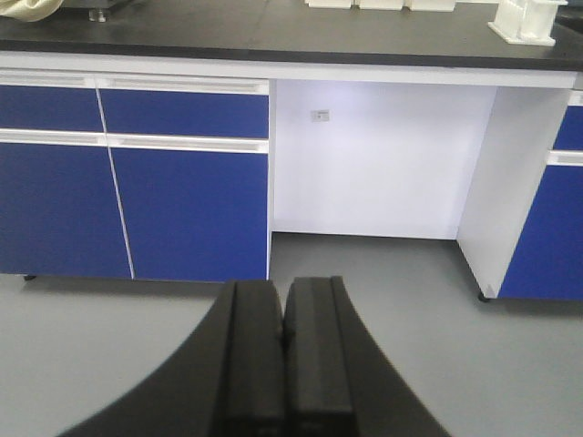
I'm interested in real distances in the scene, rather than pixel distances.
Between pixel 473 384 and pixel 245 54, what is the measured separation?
0.938m

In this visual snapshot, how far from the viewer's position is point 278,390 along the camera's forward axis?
0.255ft

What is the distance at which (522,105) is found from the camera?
1.146 metres

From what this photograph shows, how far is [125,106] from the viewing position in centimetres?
104.1

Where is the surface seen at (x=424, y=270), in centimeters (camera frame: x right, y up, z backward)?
(45.9, -23.2, -145.4)

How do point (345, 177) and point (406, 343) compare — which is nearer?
point (406, 343)

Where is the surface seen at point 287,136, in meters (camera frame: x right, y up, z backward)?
(0.017, 0.196, -1.406)

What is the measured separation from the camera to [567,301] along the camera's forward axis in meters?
1.365

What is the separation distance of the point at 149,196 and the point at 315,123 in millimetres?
542

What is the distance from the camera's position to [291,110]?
4.461 feet

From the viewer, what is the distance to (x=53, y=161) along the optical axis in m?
1.128

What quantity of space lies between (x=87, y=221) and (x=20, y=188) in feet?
0.603

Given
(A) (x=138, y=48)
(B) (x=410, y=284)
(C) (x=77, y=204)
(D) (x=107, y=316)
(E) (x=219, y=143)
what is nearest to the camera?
(A) (x=138, y=48)

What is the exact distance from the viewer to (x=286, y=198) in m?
1.527

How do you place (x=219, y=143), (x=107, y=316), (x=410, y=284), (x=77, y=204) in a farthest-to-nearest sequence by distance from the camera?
(x=410, y=284) > (x=107, y=316) > (x=77, y=204) > (x=219, y=143)

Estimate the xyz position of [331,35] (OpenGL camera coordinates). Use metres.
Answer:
(0.116, 0.385, -1.065)

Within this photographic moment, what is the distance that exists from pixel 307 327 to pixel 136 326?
50.08 inches

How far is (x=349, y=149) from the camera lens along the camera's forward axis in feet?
4.668

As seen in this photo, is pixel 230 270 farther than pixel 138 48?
Yes

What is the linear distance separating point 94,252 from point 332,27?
88.3cm

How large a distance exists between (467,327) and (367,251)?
39.8 centimetres

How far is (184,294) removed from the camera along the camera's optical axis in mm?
1353

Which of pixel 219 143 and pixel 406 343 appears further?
pixel 406 343
